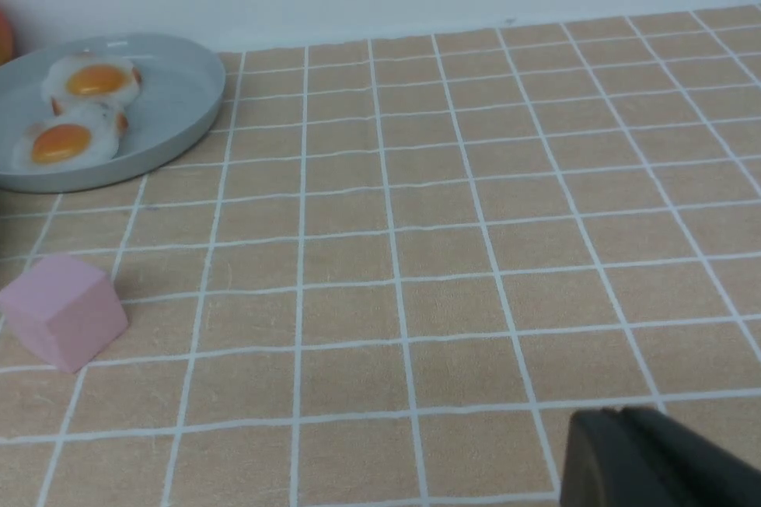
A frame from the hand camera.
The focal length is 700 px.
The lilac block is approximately 5 centimetres in width.
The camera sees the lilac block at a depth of 30 centimetres.
